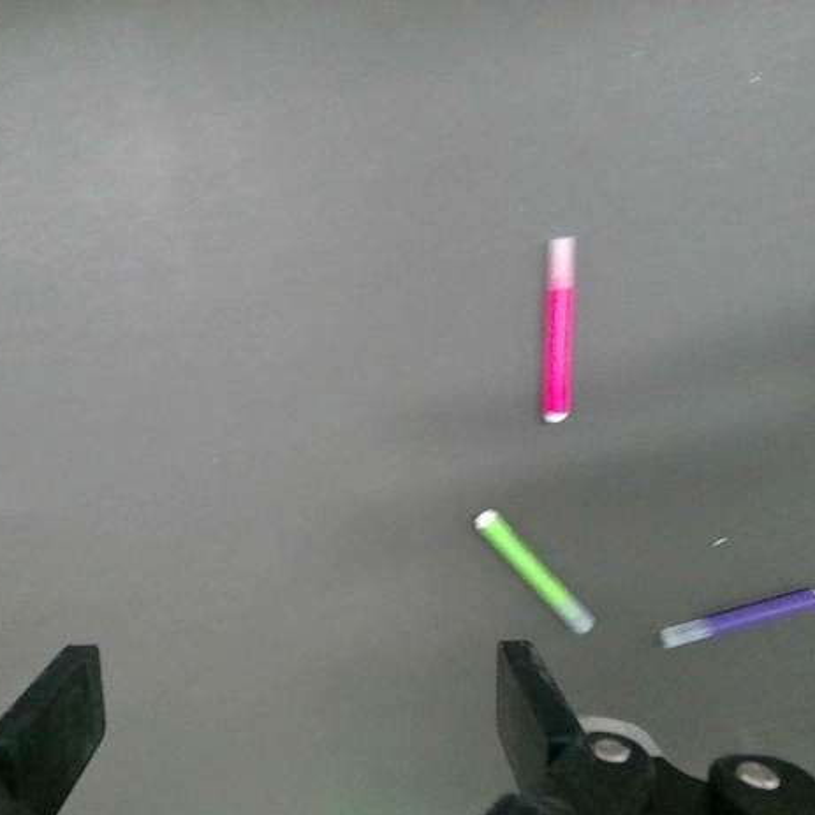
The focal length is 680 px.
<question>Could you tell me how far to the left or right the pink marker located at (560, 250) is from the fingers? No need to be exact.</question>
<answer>Right by 16 centimeters.</answer>
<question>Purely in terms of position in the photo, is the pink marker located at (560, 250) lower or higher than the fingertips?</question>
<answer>Higher.</answer>
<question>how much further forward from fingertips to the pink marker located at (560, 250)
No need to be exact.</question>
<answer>34 centimeters.</answer>
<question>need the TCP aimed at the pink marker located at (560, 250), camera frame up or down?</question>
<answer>Up.</answer>
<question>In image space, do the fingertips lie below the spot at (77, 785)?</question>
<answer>No.</answer>
